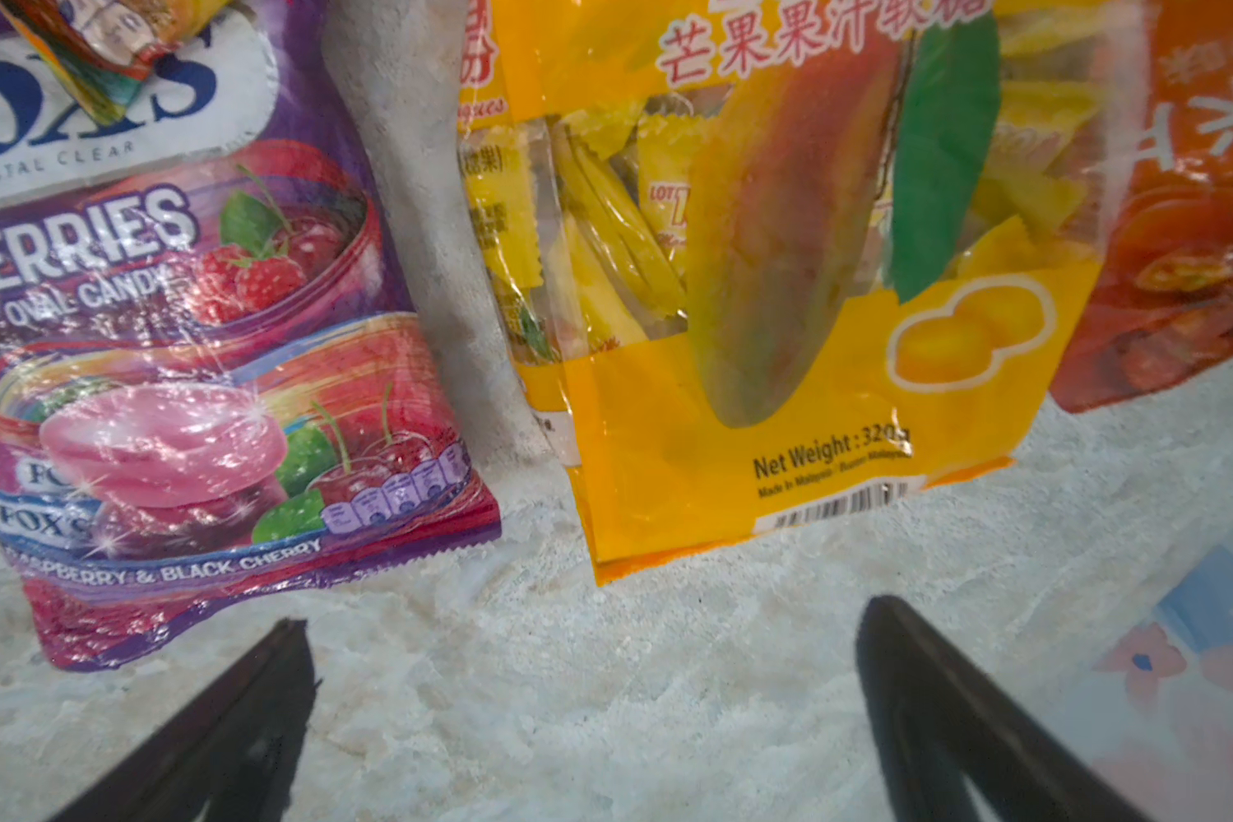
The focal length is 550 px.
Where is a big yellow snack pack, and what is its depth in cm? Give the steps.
Location: (801, 109)
Edges: (472, 212), (1114, 212)
Size in the image = 1114 - 472 = 642 px
Actual size ≈ 14.0 cm
Distance = focal length × actual size / size in the image = 550 × 14.0 / 642 = 12.0 cm
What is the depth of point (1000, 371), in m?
0.13
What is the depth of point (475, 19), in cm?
10.5
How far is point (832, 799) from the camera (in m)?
0.28
